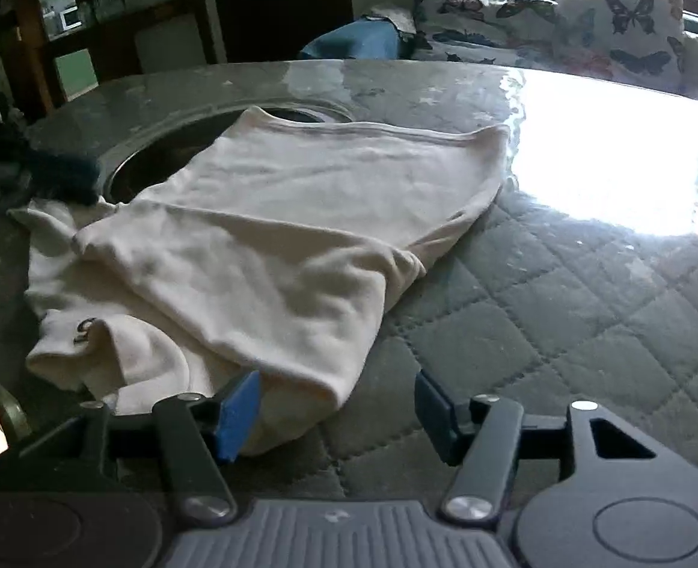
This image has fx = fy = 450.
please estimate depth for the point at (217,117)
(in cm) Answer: 48.5
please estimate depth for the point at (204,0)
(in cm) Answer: 210.9
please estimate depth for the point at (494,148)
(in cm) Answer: 31.4
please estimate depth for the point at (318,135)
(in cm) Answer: 39.1
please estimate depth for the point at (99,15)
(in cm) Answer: 204.6
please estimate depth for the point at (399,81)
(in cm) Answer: 50.8
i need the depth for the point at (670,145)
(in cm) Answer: 33.8
